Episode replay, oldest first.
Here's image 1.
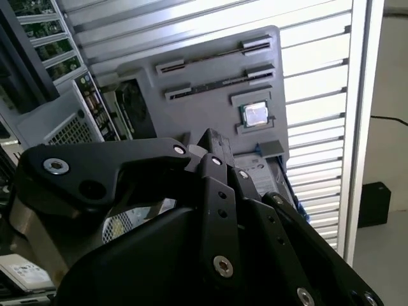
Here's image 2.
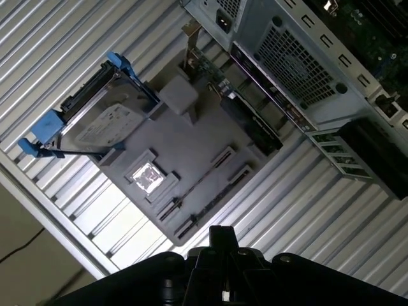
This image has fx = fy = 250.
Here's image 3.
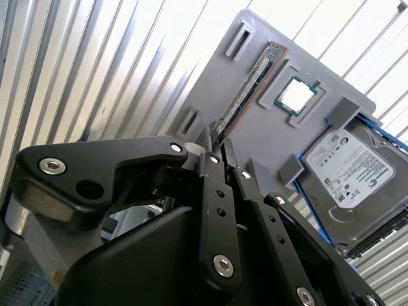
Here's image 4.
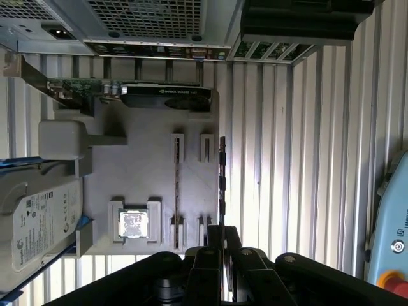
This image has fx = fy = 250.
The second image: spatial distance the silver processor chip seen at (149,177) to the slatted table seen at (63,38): 246 millimeters
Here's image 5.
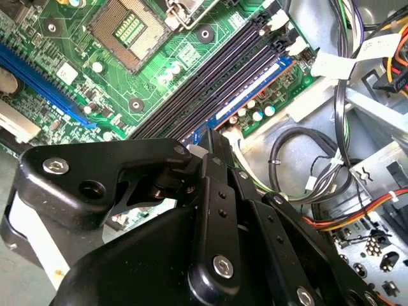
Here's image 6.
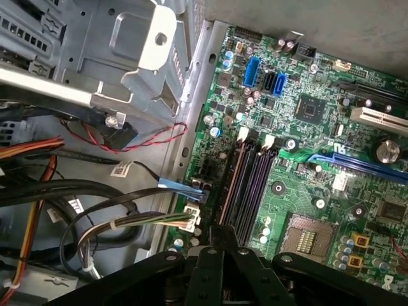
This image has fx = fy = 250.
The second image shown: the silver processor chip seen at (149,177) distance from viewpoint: 359 millimeters
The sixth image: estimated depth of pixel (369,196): 221 millimeters
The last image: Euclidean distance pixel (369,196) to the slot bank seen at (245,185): 112 millimeters
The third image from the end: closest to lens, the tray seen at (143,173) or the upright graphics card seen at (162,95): the upright graphics card
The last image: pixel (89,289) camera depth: 82 millimeters
